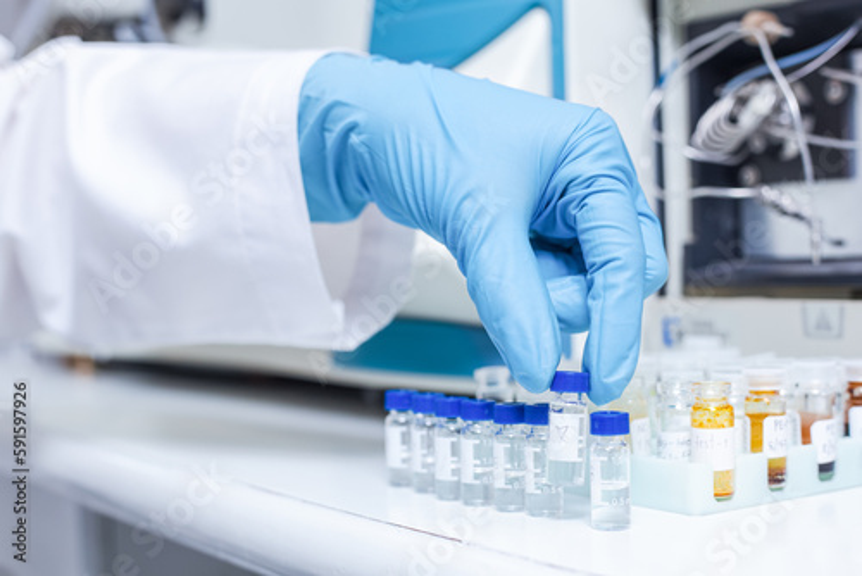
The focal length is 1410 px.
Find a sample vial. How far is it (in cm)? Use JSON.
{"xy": [609, 471], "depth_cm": 39.5}
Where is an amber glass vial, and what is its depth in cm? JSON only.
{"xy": [769, 421], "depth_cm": 41.5}
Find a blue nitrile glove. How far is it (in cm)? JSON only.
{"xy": [495, 202], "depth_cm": 41.1}
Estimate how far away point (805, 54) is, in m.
0.541
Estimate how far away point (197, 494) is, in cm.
45.2
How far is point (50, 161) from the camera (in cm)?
50.0
